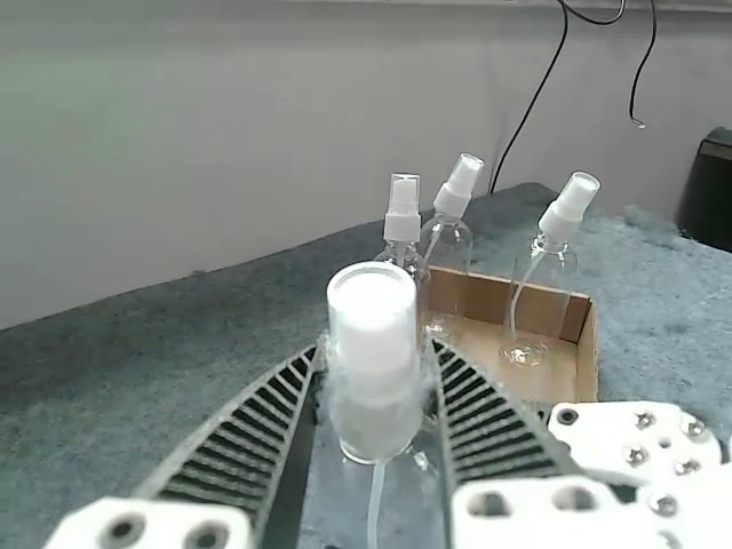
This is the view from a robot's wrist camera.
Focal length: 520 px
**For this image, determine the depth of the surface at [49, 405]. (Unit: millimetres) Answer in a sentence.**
The depth of the surface at [49, 405] is 340 mm.

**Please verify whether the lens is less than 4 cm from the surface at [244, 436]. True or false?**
False.

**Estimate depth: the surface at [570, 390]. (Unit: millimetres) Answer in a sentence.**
The depth of the surface at [570, 390] is 352 mm.

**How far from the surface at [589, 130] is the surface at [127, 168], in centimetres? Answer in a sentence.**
distance from the surface at [127, 168] to the surface at [589, 130] is roughly 63.0 cm

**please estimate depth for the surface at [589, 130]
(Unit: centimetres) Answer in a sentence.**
The distance between the lens and the surface at [589, 130] is 75.6 cm.

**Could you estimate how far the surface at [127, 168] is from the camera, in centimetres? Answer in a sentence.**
Measured from the camera, the surface at [127, 168] is 42.2 cm away.

